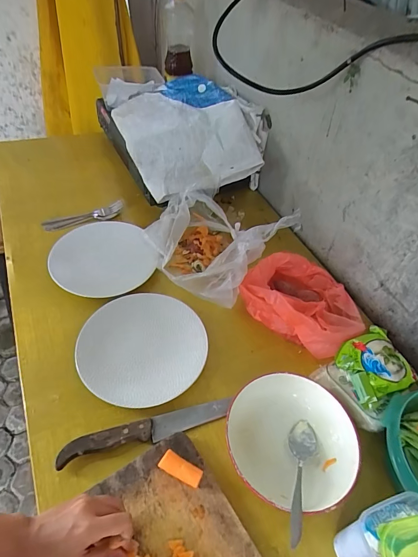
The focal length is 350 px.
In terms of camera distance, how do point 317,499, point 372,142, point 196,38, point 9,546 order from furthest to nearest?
point 196,38 > point 372,142 > point 317,499 > point 9,546

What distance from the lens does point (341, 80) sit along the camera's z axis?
1.901ft

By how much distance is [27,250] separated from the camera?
0.71 metres

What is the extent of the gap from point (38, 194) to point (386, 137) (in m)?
0.72

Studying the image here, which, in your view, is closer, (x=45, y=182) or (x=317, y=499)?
(x=317, y=499)

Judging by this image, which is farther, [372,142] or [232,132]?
[232,132]

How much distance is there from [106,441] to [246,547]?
212 millimetres

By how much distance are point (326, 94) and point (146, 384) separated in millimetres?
576

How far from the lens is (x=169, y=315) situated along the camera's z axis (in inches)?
23.39

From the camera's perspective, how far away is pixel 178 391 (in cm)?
51.6

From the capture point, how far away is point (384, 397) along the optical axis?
51.3cm

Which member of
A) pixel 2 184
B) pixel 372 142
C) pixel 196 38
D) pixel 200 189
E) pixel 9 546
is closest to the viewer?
pixel 9 546

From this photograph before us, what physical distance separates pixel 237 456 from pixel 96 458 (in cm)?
18.9

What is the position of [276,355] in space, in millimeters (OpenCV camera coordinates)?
(113, 129, 594)

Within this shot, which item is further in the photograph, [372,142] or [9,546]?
[372,142]

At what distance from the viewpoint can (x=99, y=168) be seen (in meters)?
0.89

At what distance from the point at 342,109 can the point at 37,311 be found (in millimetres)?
630

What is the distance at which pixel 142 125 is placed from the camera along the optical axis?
2.734 feet

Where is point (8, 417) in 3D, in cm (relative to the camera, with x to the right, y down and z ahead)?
(-68.7, 47.8, 121.3)

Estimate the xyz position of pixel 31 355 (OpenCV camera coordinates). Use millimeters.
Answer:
(-283, 123, 565)

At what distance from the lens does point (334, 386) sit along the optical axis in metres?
0.53

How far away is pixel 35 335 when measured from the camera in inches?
23.09

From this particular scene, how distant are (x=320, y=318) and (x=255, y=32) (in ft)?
1.94
